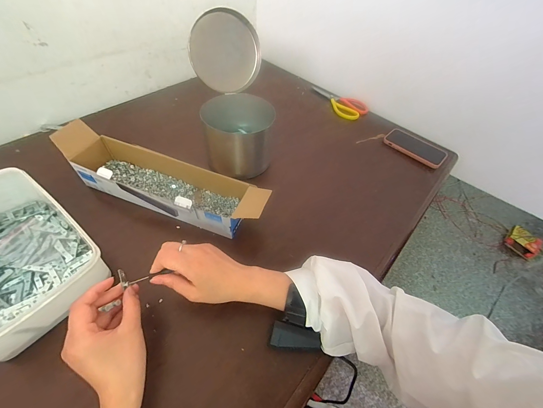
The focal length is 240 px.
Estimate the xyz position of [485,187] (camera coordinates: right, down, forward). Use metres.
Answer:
(0.625, -0.047, 0.707)

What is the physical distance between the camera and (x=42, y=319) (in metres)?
0.317

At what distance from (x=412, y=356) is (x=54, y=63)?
2.872 feet

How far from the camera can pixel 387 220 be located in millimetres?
498

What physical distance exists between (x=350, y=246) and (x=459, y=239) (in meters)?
1.417

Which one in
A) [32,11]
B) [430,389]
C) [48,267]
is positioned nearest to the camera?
[430,389]

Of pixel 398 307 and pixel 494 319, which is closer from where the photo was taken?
pixel 398 307

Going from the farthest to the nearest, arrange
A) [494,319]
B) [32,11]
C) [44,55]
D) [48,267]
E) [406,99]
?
[494,319] → [406,99] → [44,55] → [32,11] → [48,267]

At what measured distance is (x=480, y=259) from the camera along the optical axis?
1.358 m

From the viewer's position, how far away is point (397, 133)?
67.5cm

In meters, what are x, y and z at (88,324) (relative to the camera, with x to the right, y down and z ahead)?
(-0.201, 0.132, 0.265)

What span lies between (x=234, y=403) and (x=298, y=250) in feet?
0.776

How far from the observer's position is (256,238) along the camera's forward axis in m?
0.460

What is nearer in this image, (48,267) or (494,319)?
(48,267)

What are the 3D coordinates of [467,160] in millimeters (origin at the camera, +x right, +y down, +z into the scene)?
(545, -119, 672)

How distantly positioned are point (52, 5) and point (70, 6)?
0.032 m

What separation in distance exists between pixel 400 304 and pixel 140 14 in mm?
870

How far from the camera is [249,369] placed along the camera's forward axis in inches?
12.94

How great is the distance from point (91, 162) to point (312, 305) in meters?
0.498

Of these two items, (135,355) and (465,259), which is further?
(465,259)

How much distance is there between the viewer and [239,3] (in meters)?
0.796

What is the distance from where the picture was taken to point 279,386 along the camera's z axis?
320mm

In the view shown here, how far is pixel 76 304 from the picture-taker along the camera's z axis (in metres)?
0.271
